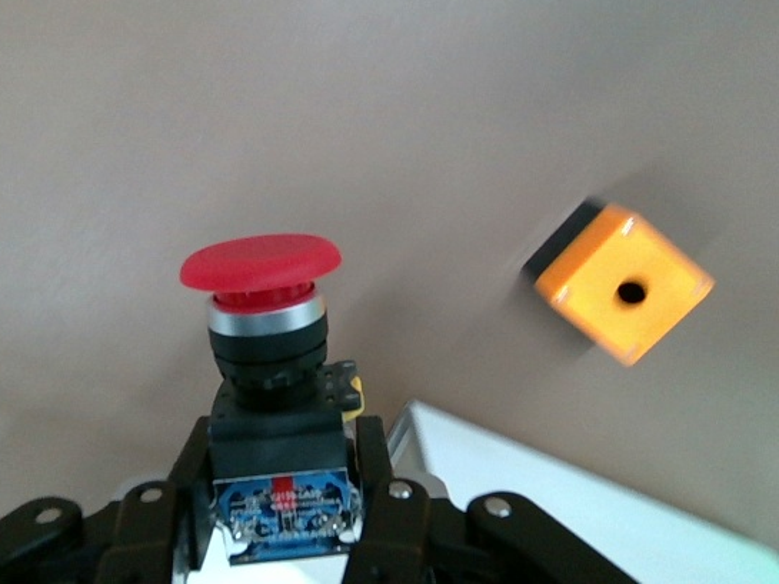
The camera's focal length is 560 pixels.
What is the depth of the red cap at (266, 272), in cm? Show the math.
Actual size ≈ 3.8 cm
Edge pixels: (180, 277), (332, 270)
Apparent size = sqrt((332 - 180)^2 + (277 - 270)^2) = 152 px
Distance from the camera = focal length * actual size / apparent size = 560 * 3.8 / 152 = 14.0 cm
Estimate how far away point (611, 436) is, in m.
0.458
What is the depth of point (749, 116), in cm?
38.4
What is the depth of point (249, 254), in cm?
14.5
